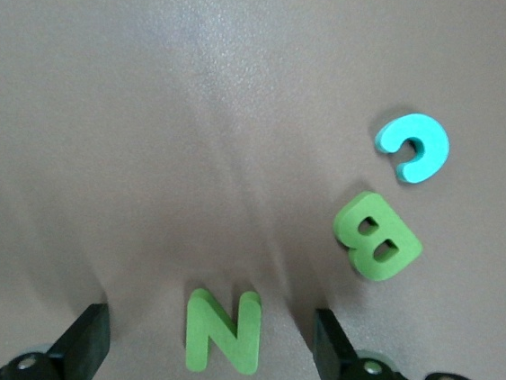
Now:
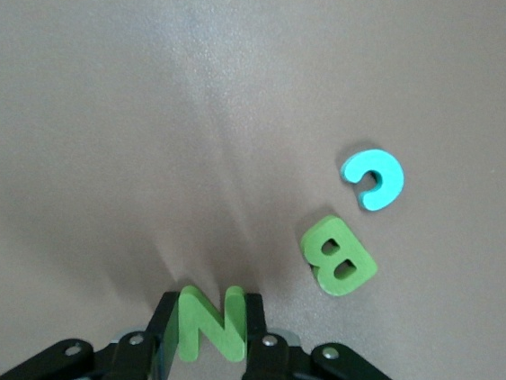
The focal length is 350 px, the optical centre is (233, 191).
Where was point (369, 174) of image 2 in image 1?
[408, 142]
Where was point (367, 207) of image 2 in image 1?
[407, 180]
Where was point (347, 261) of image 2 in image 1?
[387, 241]
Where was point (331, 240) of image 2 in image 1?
[368, 219]
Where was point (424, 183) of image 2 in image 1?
[472, 150]
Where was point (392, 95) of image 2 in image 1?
[431, 51]
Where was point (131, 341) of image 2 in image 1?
on the gripper
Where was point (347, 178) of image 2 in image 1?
[383, 148]
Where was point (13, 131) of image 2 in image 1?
[15, 118]
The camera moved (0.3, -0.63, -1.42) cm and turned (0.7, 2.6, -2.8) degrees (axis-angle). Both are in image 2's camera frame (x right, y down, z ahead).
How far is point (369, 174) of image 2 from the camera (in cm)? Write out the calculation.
Match in image 1: (408, 142)
Lens distortion: small
Corrected for the turn = (408, 142) rotated by (-0.7, -2.6, 2.8) degrees = (390, 155)
Disparity in x = 390 − 369 = 21 px
Pixels from centre = 390 − 233 = 157 px
Depth = (focal length × move right − pixels from centre × move ahead) ÷ disparity = (350 × 0.3 − 157 × (-1.42)) ÷ 21 = (105 − (-222.94)) ÷ 21 = 327.94 ÷ 21 = 15.6 cm
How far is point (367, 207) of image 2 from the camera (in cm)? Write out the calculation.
Match in image 1: (407, 180)
Lens distortion: small
Corrected for the turn = (407, 180) rotated by (-0.7, -2.6, 2.8) degrees = (388, 192)
Disparity in x = 388 − 367 = 21 px
Pixels from centre = 388 − 233 = 155 px
Depth = (focal length × move right − pixels from centre × move ahead) ÷ disparity = (350 × 0.3 − 155 × (-1.42)) ÷ 21 = (105 − (-220.1)) ÷ 21 = 325.1 ÷ 21 = 15.5 cm
